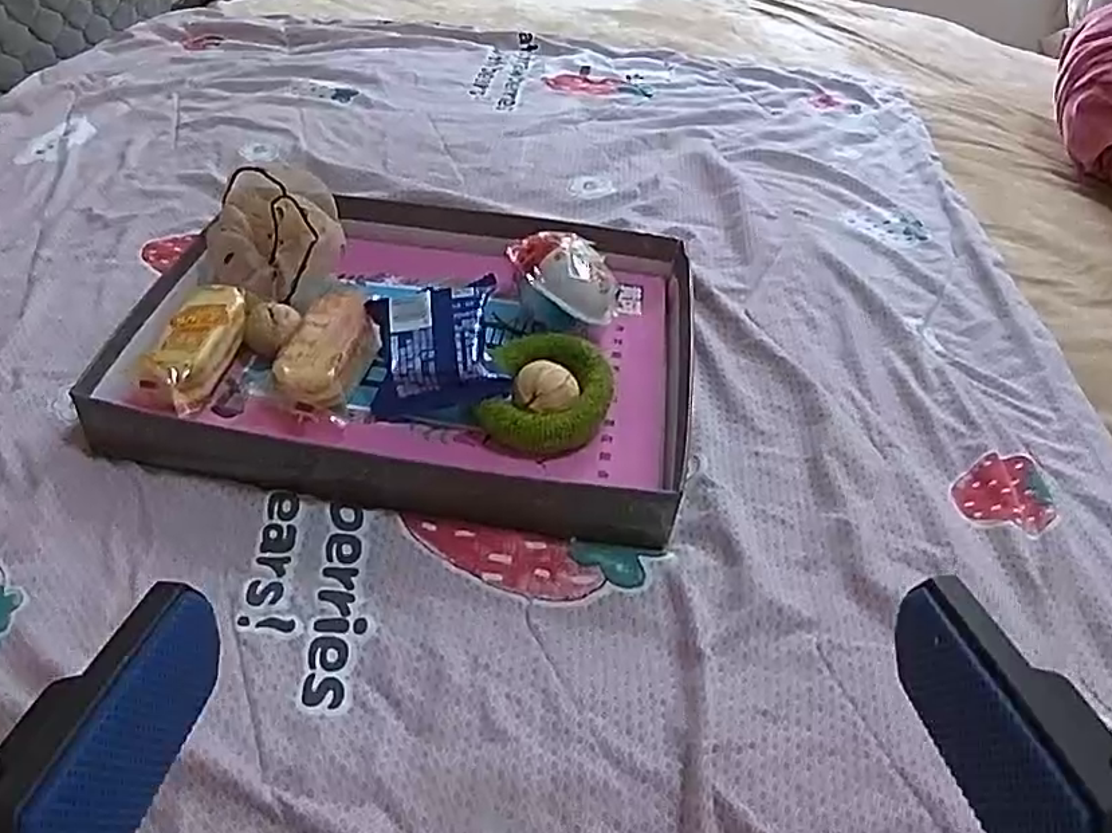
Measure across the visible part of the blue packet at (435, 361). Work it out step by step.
True size: about 6.3 cm
Endpoints: (422, 291), (444, 410)
Size in the image = sqrt((444 - 422)^2 + (410 - 291)^2) = 121 px
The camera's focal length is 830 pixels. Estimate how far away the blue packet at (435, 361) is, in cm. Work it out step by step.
Distance = focal length * true size / size in the image = 830 * 6.3 / 121 = 43.2 cm
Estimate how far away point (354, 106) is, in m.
0.722
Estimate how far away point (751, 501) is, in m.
0.389
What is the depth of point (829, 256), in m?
0.573
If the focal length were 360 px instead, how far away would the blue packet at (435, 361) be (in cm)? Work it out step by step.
Distance = focal length * true size / size in the image = 360 * 6.3 / 121 = 18.7 cm
